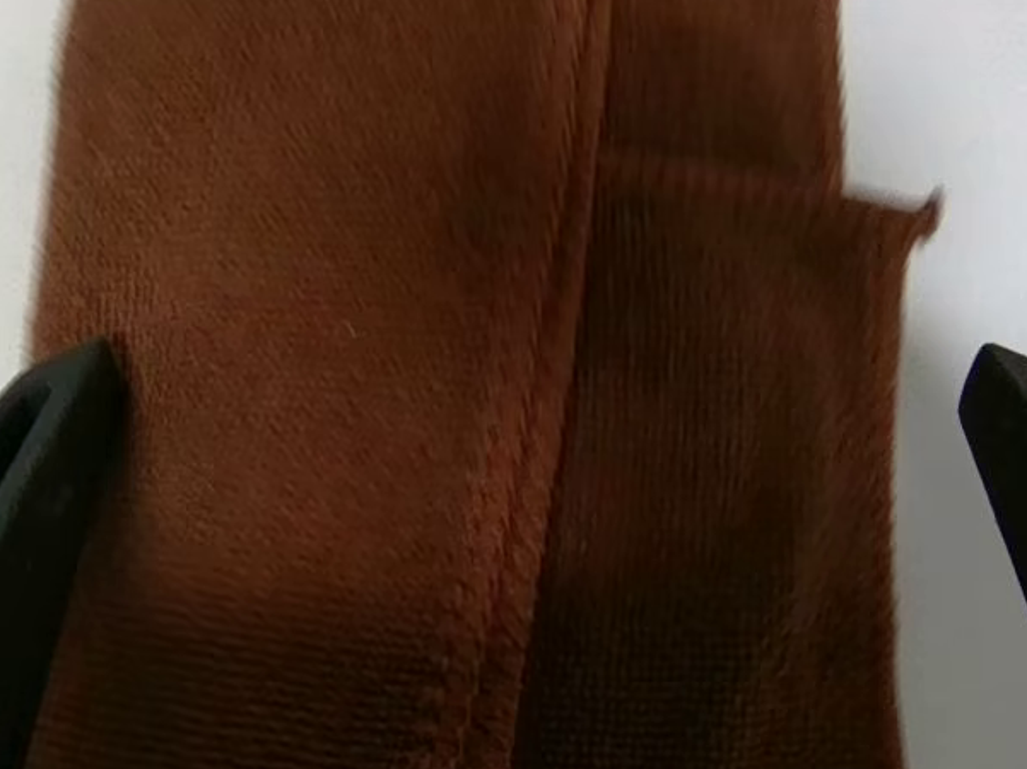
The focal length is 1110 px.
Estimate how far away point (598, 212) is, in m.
0.125
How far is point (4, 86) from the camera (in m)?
0.166
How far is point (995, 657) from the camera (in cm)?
17.2
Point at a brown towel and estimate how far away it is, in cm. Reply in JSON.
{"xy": [467, 757], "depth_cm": 10.2}
